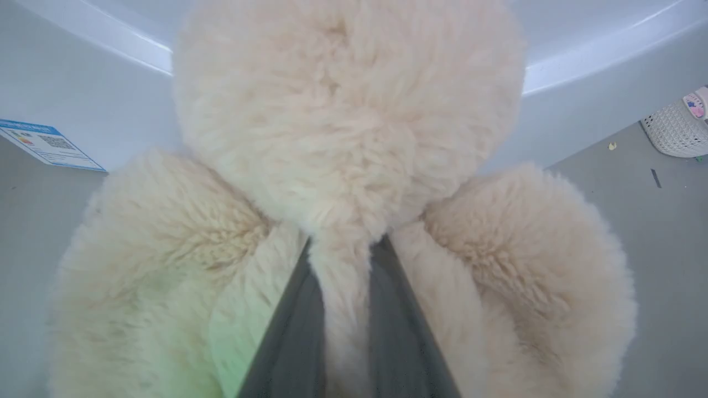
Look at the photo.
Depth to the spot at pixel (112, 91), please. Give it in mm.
210 mm.

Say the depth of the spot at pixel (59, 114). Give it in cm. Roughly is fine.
24 cm.

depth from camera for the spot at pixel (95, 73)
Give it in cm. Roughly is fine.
19 cm.

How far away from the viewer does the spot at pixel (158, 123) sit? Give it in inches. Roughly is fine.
10 in.

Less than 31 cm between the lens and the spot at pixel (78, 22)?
Yes.

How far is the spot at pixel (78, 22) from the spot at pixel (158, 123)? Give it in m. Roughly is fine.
0.10 m.

